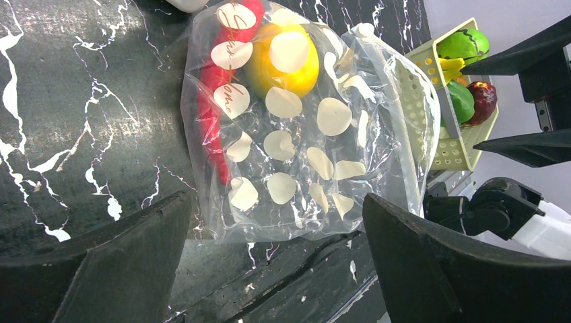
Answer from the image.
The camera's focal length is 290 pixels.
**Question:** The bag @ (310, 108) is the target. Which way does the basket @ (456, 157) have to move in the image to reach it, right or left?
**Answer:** left

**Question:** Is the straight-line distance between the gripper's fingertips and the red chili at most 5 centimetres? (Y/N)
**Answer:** N

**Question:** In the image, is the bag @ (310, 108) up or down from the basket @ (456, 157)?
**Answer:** up

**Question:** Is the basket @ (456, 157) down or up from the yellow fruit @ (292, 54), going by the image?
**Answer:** down

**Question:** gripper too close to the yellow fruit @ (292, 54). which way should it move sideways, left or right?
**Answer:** left

